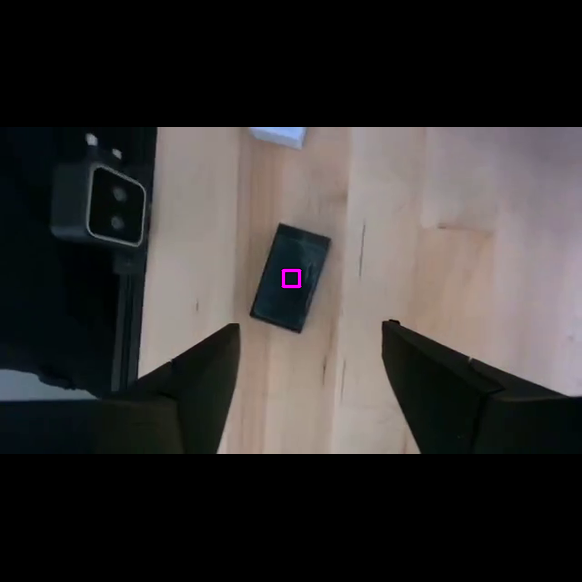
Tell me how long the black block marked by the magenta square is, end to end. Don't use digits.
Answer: sixty millimetres
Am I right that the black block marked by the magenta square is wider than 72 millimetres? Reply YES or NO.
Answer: NO
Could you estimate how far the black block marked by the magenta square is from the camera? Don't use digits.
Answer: one hundred eighty millimetres
